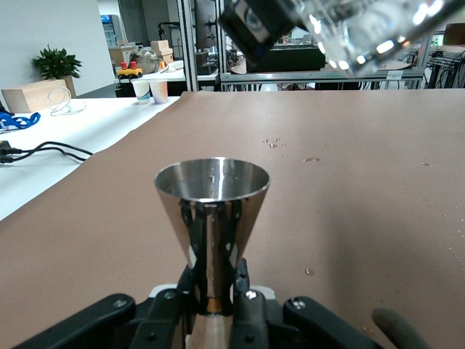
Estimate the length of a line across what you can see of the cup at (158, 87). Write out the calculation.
True size ~ 9.1 cm
Edges: (158, 79), (158, 103)
Apparent size = 103 - 79 = 24 px
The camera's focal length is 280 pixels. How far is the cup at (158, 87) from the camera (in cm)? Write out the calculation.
Distance = focal length * true size / apparent size = 280 * 9.1 / 24 = 106.2 cm
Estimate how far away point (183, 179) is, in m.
0.126
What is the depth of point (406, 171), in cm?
49.0
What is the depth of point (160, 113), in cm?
93.5
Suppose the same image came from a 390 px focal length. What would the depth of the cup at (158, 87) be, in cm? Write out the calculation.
Distance = focal length * true size / apparent size = 390 * 9.1 / 24 = 147.9 cm
